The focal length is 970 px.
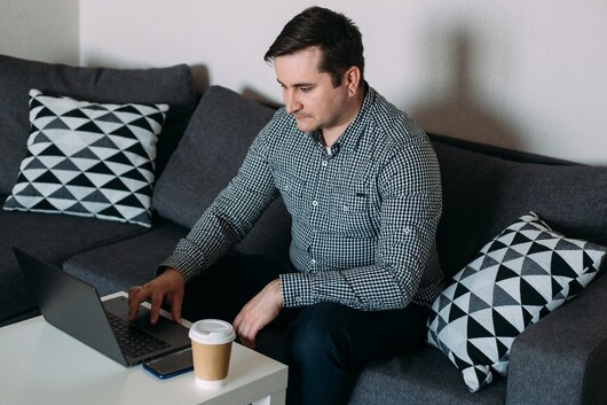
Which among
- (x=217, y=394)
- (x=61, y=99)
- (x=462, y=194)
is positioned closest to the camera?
(x=217, y=394)

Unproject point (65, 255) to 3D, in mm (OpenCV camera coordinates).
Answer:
(-671, 149, 2735)

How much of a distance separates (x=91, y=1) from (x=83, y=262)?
4.50ft

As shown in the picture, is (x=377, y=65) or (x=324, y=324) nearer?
(x=324, y=324)

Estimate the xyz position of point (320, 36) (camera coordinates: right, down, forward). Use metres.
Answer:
(0.04, -0.37, 2.18)

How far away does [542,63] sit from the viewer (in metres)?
2.59

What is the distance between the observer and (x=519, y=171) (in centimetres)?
242

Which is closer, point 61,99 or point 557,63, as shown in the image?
point 557,63

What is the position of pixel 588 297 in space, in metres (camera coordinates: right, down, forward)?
(0.61, 0.20, 2.10)

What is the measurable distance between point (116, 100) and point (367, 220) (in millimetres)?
1236

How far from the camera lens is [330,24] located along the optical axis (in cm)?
220

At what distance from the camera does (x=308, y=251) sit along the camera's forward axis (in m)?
2.37

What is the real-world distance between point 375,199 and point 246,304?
1.25ft

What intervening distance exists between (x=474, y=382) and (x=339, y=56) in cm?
77

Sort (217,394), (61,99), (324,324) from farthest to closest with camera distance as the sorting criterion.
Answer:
(61,99)
(324,324)
(217,394)

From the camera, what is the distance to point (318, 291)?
6.96 ft

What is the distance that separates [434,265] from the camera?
2311 mm

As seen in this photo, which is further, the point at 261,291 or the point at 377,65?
the point at 377,65

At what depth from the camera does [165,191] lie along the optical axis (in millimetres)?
2961

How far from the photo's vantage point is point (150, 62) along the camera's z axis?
11.5 ft

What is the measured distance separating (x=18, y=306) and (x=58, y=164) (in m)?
0.52

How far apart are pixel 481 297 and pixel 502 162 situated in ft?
1.54

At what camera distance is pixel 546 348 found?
1892 mm
